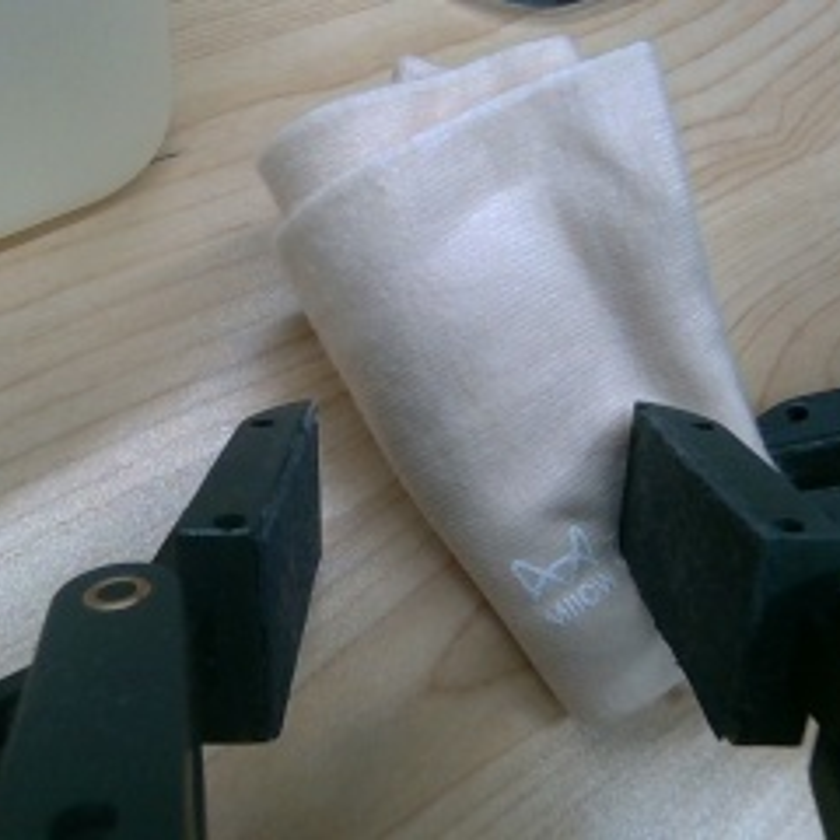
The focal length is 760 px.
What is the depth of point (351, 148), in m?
0.09
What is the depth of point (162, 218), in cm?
13.6
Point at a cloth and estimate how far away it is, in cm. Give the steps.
Location: (491, 253)
Edge pixels: (445, 71), (617, 714)
Apparent span = sqrt((617 - 445)^2 + (714 - 71)^2) = 666 px
Physical span ≈ 9.0 cm
Distance from the camera = focal length * physical span / apparent span = 760 * 9.0 / 666 = 10.3 cm
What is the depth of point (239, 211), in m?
0.14
